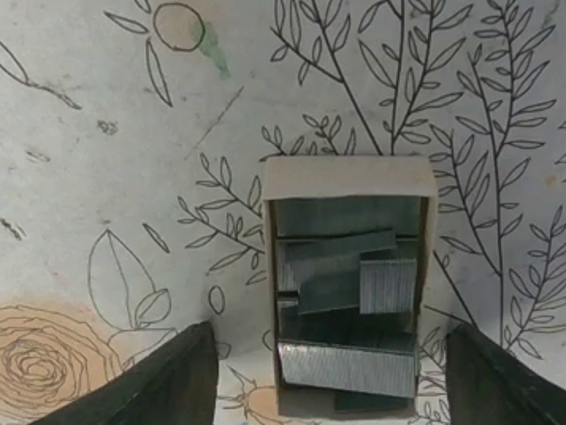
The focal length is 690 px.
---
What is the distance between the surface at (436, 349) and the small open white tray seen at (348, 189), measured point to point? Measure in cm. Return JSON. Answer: {"result_cm": 5.3}
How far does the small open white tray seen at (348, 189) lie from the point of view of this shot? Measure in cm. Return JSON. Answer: {"result_cm": 11.6}
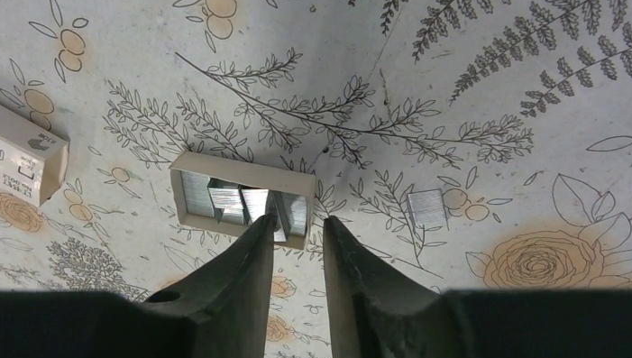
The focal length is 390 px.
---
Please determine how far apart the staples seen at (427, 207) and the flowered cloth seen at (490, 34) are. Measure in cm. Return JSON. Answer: {"result_cm": 6.5}
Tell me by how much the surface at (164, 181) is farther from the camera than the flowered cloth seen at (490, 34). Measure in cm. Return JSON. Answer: {"result_cm": 5.7}
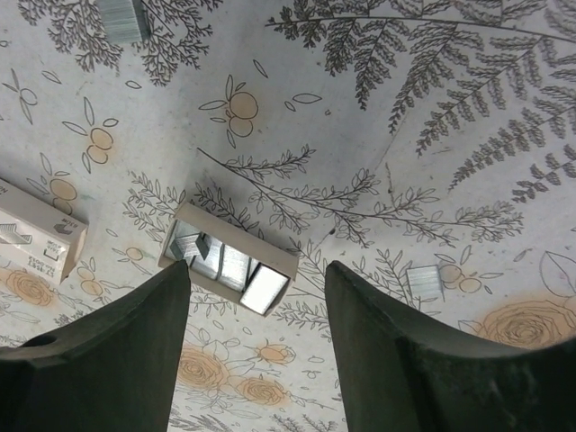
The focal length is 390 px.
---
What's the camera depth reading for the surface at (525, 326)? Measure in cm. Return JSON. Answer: {"result_cm": 17.3}
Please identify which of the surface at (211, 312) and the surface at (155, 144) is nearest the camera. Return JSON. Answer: {"result": "surface at (155, 144)"}
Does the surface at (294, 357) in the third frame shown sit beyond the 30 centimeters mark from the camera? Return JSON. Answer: {"result": false}
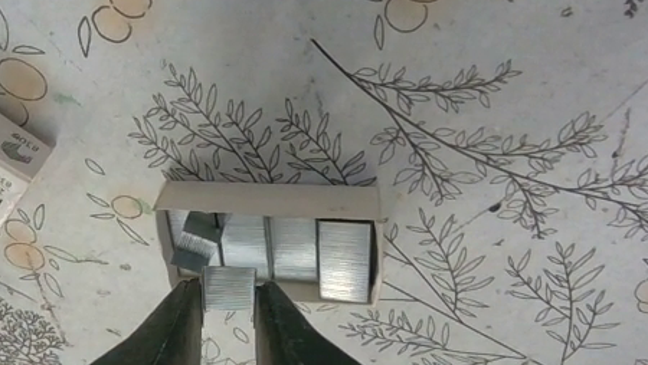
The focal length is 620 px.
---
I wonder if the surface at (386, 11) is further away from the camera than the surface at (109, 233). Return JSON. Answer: {"result": false}
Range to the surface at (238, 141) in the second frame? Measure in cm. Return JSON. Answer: {"result_cm": 14.8}
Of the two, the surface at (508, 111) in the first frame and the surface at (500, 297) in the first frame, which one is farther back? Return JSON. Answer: {"result": "surface at (500, 297) in the first frame"}
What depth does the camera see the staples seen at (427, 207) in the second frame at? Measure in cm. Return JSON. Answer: {"result_cm": 15.0}
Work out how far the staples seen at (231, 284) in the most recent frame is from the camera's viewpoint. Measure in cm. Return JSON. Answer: {"result_cm": 15.2}
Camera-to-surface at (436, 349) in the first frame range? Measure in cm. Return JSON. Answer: {"result_cm": 15.0}
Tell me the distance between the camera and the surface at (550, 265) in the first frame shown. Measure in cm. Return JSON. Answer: {"result_cm": 13.6}
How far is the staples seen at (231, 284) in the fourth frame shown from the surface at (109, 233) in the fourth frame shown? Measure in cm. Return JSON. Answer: {"result_cm": 4.5}
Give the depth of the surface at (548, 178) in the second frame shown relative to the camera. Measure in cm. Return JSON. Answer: {"result_cm": 13.4}
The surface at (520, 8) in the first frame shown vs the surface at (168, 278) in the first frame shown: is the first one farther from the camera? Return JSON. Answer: {"result": false}
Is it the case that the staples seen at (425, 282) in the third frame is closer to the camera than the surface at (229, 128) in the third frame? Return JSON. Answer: {"result": false}
